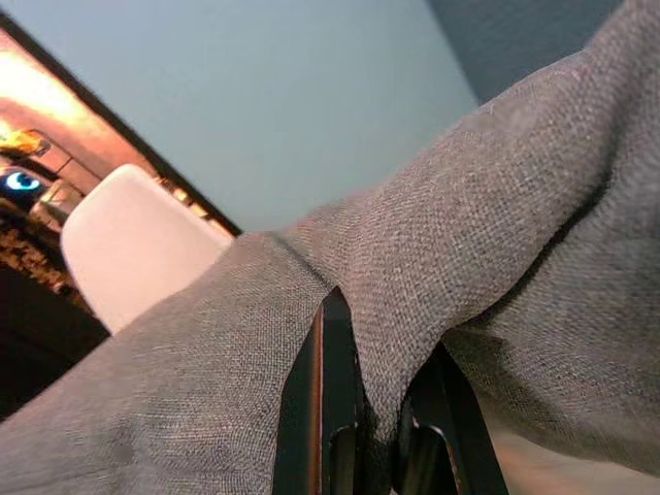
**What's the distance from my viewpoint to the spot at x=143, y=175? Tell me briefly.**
About 62.9 cm.

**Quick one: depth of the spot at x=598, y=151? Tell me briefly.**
That's 6.4 cm.

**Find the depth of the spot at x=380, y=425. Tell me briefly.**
Looks like 7.3 cm.

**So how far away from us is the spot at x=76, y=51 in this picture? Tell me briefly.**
51.2 cm.

